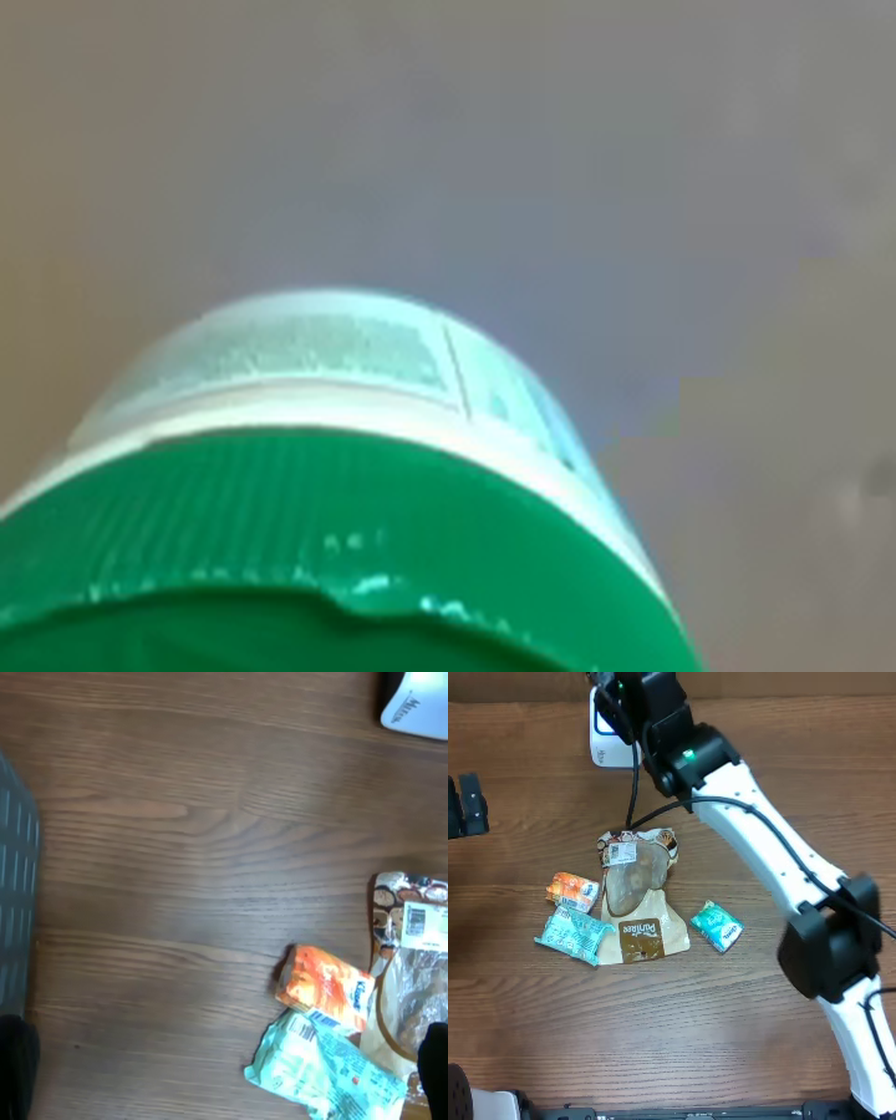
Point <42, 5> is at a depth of 26.7 cm.
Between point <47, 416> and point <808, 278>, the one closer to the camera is point <808, 278>.
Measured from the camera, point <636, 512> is 26.8 cm away.
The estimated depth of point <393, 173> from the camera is 25.3 cm.
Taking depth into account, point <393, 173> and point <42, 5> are 8.9 cm apart.
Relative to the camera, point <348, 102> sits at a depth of 25.0 cm.
